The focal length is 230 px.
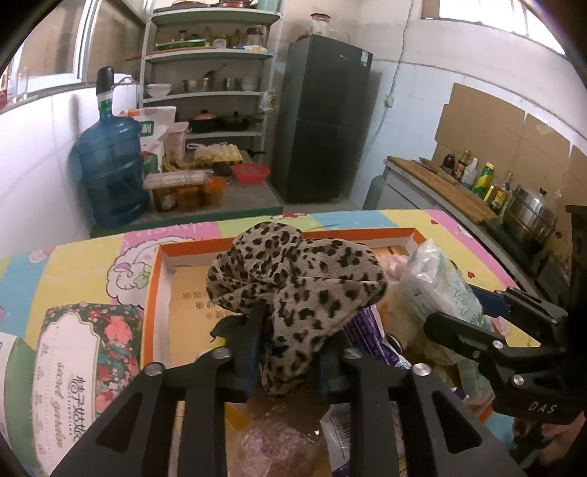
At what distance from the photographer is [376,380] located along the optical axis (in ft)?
0.200

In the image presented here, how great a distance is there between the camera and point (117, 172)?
57.9 cm

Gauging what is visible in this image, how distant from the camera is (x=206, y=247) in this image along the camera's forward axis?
7.64 inches

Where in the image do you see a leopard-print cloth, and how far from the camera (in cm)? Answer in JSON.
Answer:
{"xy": [294, 279], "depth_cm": 9.6}

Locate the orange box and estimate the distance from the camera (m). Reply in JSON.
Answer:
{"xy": [154, 294], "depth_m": 0.147}

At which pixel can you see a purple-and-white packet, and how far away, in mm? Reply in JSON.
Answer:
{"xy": [371, 341], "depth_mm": 103}

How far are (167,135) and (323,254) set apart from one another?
3.989 ft

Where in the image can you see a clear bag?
(275, 448)

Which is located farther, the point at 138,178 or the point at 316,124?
the point at 316,124

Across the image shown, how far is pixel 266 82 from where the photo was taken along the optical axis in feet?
4.967

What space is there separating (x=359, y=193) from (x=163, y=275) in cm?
215.6

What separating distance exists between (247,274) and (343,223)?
21.5cm

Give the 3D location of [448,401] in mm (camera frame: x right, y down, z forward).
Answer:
(49, 47, 45)

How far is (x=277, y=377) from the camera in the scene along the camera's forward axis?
0.086m

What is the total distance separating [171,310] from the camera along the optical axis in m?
0.165

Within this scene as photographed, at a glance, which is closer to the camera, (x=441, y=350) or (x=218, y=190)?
(x=441, y=350)

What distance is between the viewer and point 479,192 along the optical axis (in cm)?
92.0

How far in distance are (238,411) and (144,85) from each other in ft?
6.222

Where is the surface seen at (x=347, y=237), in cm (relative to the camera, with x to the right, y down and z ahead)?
(6.3, -1.4, 23.9)

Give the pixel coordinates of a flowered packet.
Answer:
[70, 352]

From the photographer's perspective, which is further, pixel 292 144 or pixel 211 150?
pixel 292 144

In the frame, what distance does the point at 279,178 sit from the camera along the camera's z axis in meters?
1.972
